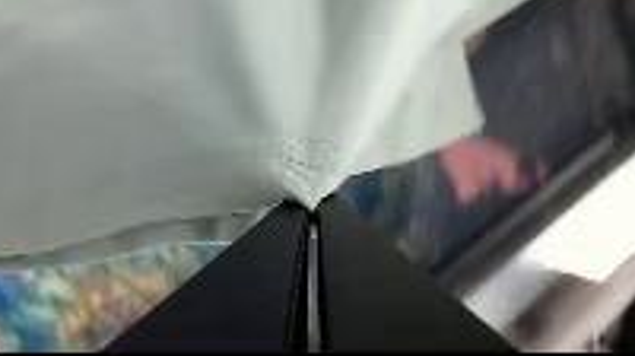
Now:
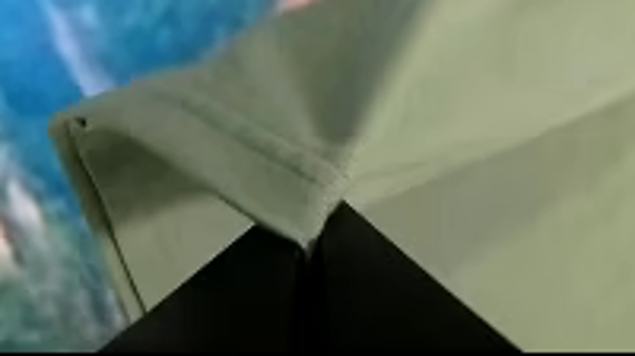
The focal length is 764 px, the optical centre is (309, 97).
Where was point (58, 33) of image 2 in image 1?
out of view
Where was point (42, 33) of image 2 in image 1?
out of view
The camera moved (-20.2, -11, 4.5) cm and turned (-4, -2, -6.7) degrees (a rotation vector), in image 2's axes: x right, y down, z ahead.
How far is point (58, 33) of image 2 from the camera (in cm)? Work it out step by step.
In image 1: out of view, so can't triangulate
Estimated depth ≈ 27.4 cm
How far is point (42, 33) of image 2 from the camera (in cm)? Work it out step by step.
In image 1: out of view, so can't triangulate
Estimated depth ≈ 27.1 cm
